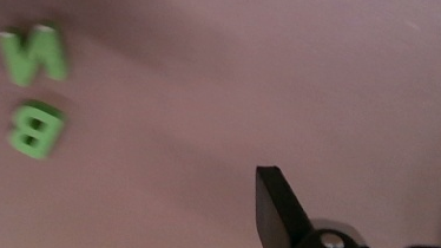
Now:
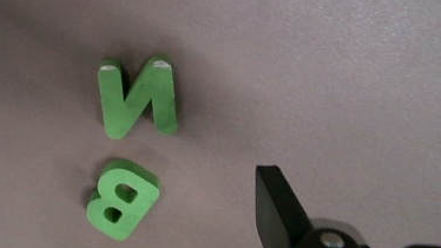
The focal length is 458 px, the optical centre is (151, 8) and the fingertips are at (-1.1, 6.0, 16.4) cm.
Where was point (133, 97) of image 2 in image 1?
[30, 55]
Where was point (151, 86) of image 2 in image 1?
[40, 46]
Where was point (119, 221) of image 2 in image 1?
[35, 145]
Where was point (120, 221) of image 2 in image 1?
[36, 145]
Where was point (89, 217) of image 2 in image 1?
[10, 142]
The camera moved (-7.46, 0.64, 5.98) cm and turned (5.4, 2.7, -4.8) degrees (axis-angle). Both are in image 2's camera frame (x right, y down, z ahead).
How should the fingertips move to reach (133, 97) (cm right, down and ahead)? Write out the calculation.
Same point in image 1: (30, 55)
Lens distortion: small
Corrected for the turn = (30, 55) rotated by (-5.4, -2.7, 4.8) degrees = (-1, 89)
Disparity in x = -1 - 133 = -134 px
Pixels from centre = -1 - 151 = -152 px
Depth = (focal length · move right - pixels from centre · move ahead) / disparity = (458 · (-7.46) - (-152) · 5.98) / (-134) = (-3416.68 - (-908.96)) / (-134) = -2507.72 / (-134) = 18.7 cm
Right of the camera = (x - centre x) · depth / focal length = (133 - 151) · 18.7 / 458 = -0.7 cm
Down from the camera = (y - centre y) · depth / focal length = (97 - 8) · 18.7 / 458 = 3.6 cm
Offset = (right, down, depth) - fingertips = (-0.7, 3.6, 18.7) - (-1.1, 6.0, 16.4) = (0.4, -2.4, 2.3) cm
If I closed now, would that point be between the fingertips? no
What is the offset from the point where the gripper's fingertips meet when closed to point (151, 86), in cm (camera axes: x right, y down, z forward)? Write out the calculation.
Same point in image 1: (40, 46)
Lens distortion: small
Corrected for the turn = (40, 46) rotated by (-5.4, -2.7, 4.8) degrees = (11, 80)
Disparity in x = 11 - 151 = -140 px
Pixels from centre = 11 - 151 = -140 px
Depth = (focal length · move right - pixels from centre · move ahead) / disparity = (458 · (-7.46) - (-140) · 5.98) / (-140) = (-3416.68 - (-837.2)) / (-140) = -2579.48 / (-140) = 18.4 cm
Right of the camera = (x - centre x) · depth / focal length = (151 - 151) · 18.4 / 458 = 0.0 cm
Down from the camera = (y - centre y) · depth / focal length = (86 - 8) · 18.4 / 458 = 3.1 cm
Offset = (right, down, depth) - fingertips = (0.0, 3.1, 18.4) - (-1.1, 6.0, 16.4) = (1.1, -2.9, 2.0) cm
If I closed now, would that point be between the fingertips? no
